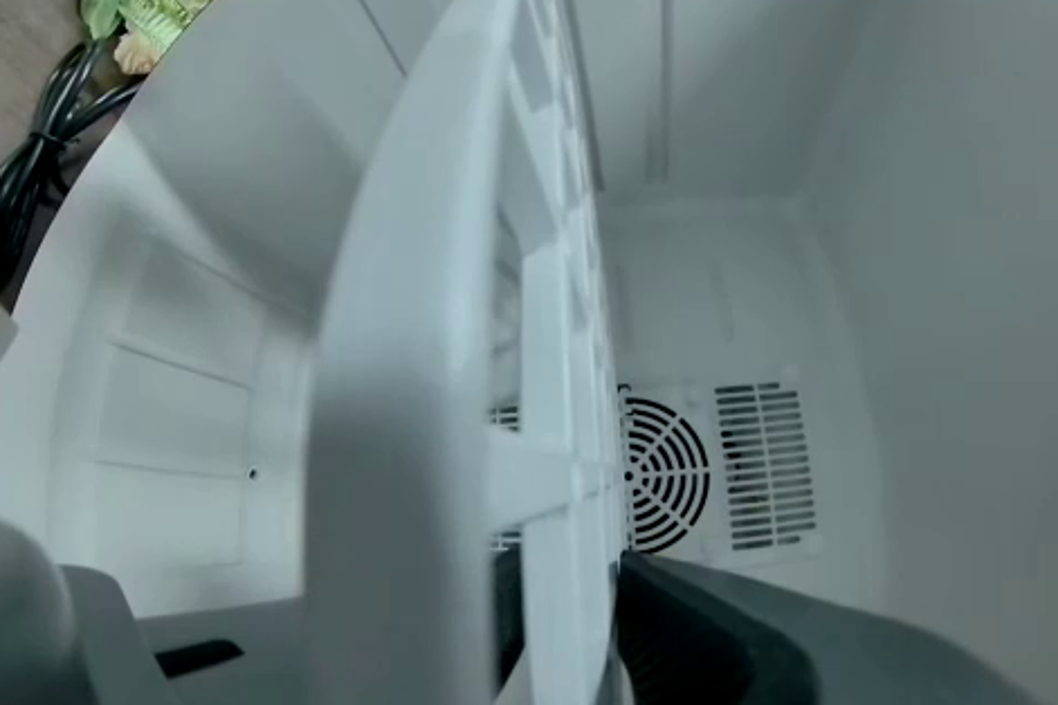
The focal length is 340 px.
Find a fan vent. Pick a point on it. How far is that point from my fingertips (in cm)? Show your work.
Where the fingertips would meet: pixel (554, 553), depth: about 10.7 cm
Fan vent: pixel (663, 463), depth: about 16.1 cm
Ahead = object depth - fingertip depth = 16.1 - 10.7 = 5.4 cm
Right of the fingertips: about 5.0 cm
Down from the fingertips: about -1.9 cm
Straight-line distance = sqrt(ahead^2 + right^2 + down^2) = sqrt(5.4^2 + 5.0^2 + (-1.9)^2) = 7.6 cm
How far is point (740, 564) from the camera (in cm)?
14.9
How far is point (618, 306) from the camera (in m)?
0.190
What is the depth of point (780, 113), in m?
0.140
